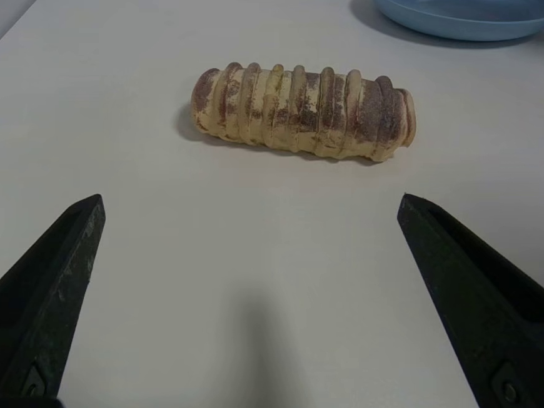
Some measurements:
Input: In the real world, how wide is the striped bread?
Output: 0.052 m.
